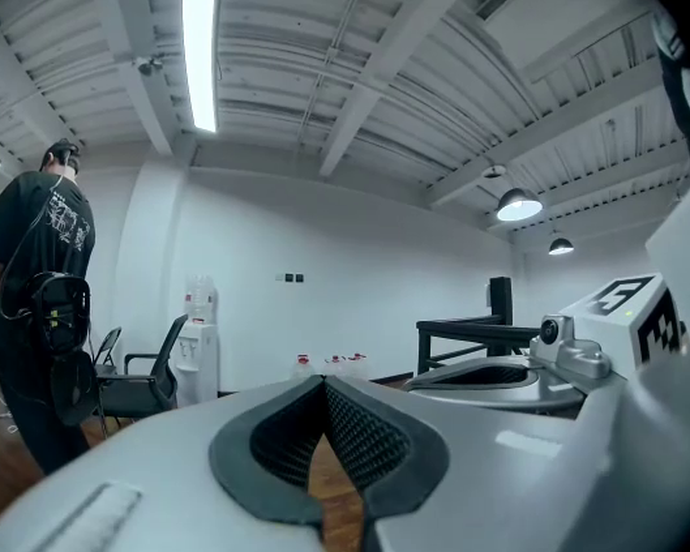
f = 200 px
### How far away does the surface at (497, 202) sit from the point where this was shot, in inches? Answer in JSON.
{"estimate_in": 129.7}

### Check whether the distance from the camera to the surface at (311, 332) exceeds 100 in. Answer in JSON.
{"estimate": false}

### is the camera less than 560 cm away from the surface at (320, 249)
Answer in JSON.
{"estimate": true}

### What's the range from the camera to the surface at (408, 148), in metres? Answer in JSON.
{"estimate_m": 2.243}

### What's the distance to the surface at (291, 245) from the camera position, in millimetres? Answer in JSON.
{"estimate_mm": 2129}

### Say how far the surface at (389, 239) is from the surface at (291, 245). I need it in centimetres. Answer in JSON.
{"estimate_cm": 132.6}

